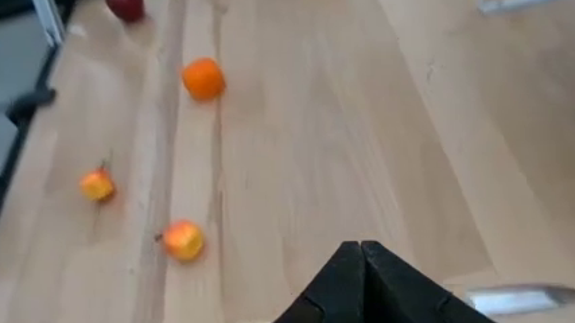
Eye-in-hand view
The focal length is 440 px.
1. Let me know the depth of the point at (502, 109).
approximately 34.9 cm
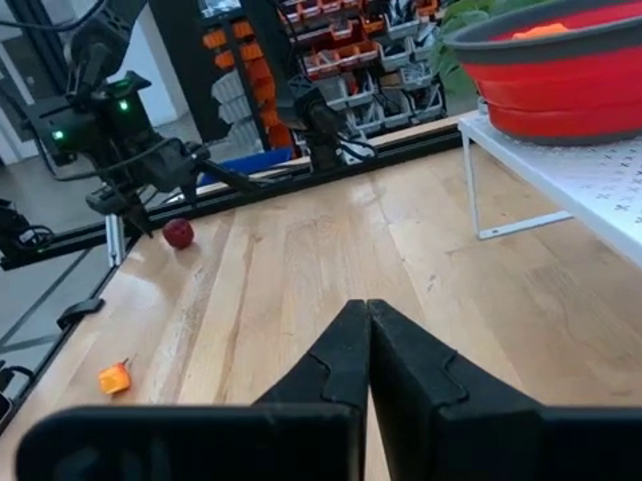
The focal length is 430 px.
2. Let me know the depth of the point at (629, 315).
approximately 33.3 cm
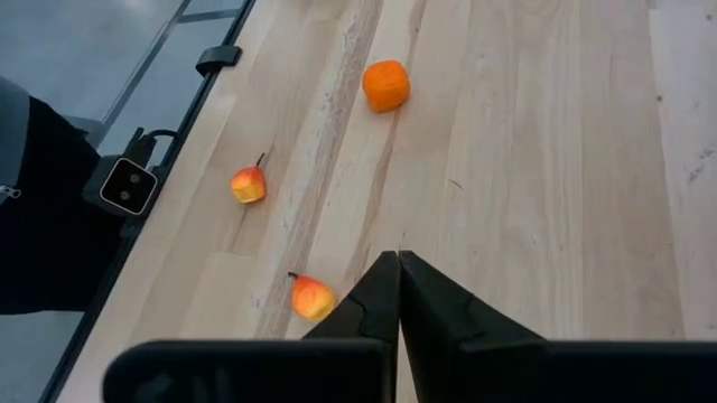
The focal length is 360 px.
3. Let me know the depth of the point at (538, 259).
approximately 23.2 cm
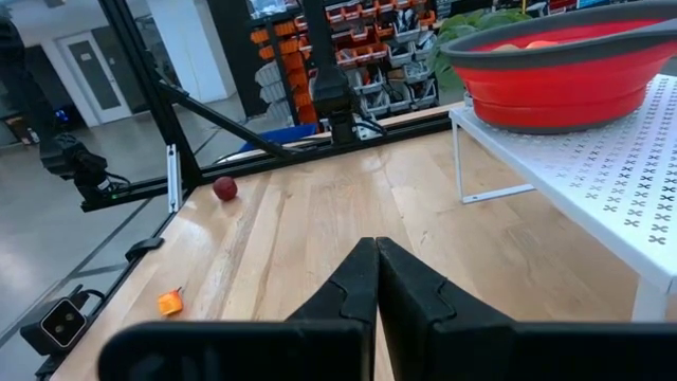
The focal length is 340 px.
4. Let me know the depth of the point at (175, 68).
approximately 506.0 cm
